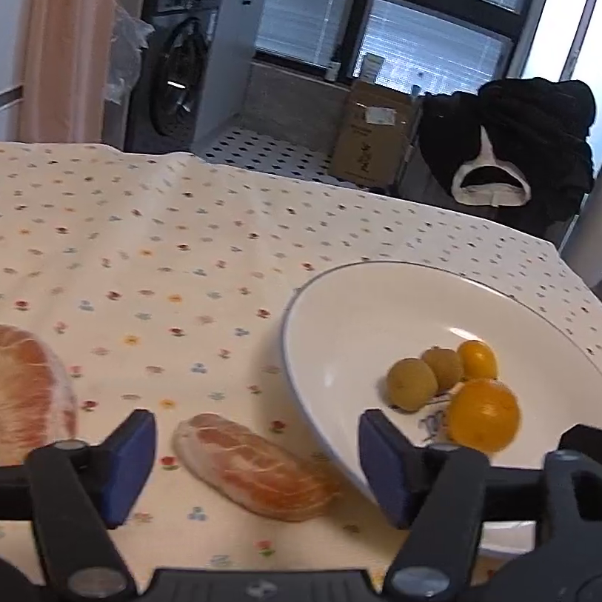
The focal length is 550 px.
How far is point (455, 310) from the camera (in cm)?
33.7
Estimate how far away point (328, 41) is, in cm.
258.6
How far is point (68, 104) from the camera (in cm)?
112.3
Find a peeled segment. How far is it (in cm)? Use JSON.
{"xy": [255, 466], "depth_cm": 21.1}
